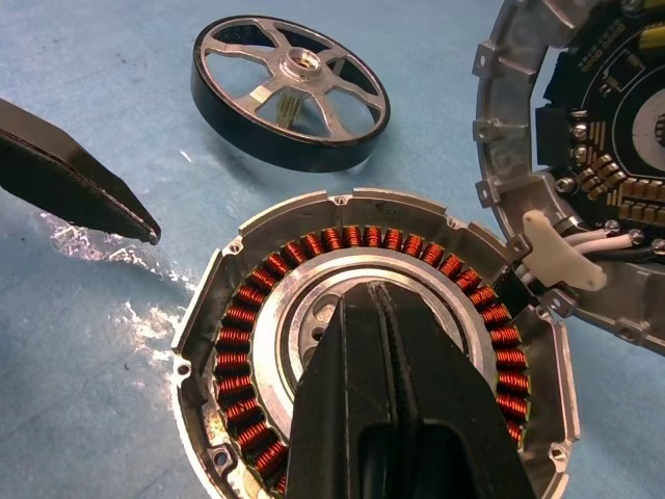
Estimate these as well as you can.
Work out how far point (234,311) is from point (213,175). Use inches. Just about 3.3 inches.
Point (55,377) — depth in inches? The depth is 4.8 inches.
Distance from camera: which is greater, point (104,77) or point (213,175)? Point (104,77), I'd say.
So how far away from us is point (117,457) in this picture in inches? 4.4 inches from the camera.
